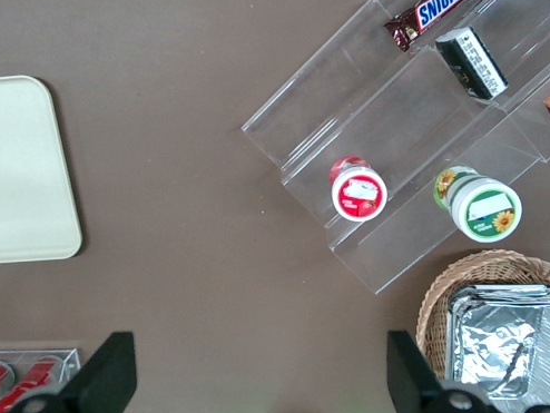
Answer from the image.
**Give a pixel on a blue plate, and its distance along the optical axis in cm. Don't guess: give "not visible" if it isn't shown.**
not visible

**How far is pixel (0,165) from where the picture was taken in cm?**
62.8 centimeters

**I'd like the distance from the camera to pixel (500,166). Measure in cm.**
56.3 centimeters

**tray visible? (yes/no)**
Yes

